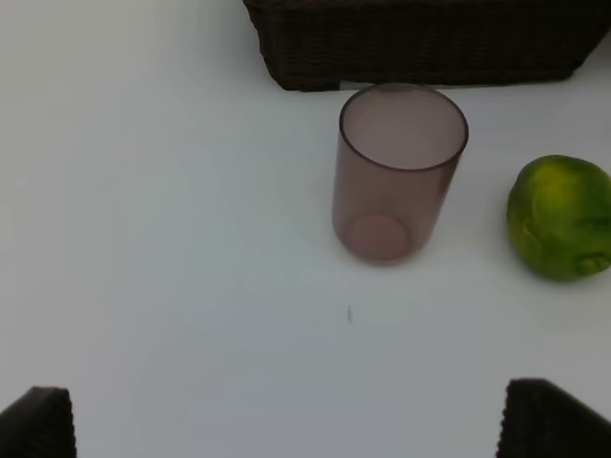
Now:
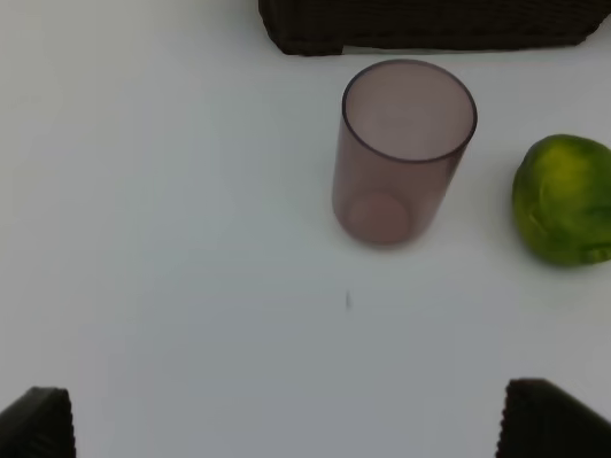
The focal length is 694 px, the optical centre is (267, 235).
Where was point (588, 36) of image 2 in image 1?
[575, 70]
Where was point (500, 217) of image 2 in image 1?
[496, 236]
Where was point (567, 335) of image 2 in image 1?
[567, 346]
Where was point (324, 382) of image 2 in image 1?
[327, 393]
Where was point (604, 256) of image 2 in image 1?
[598, 266]
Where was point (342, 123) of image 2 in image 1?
[340, 139]
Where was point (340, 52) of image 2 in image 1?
[337, 87]
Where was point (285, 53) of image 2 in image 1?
[285, 89]
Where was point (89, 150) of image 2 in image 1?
[97, 178]
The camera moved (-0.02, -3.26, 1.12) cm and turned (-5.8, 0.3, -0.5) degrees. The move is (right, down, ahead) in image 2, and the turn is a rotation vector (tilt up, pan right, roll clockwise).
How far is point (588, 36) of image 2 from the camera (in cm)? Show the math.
Same point in image 1: (575, 70)
Lens distortion: small
With the camera's turn undone = (575, 70) rotated by (5.8, -0.3, 0.5) degrees = (582, -3)
Parallax in y = -3 - 36 = -39 px
Pixels from centre = -3 - 235 = -238 px
Depth = (focal length × move down - pixels from centre × move ahead) / parallax = (694 × (-3.26) - (-238) × 1.12) / (-39) = (-2262.44 - (-266.56)) / (-39) = -1995.88 / (-39) = 51.2 cm
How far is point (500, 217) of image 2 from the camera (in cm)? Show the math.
Same point in image 1: (496, 236)
Lens distortion: small
With the camera's turn undone = (496, 236) rotated by (5.8, -0.3, 0.5) degrees = (493, 168)
Parallax in y = 168 - 217 = -49 px
Pixels from centre = 168 - 235 = -67 px
Depth = (focal length × move down - pixels from centre × move ahead) / parallax = (694 × (-3.26) - (-67) × 1.12) / (-49) = (-2262.44 - (-75.04)) / (-49) = -2187.4 / (-49) = 44.6 cm
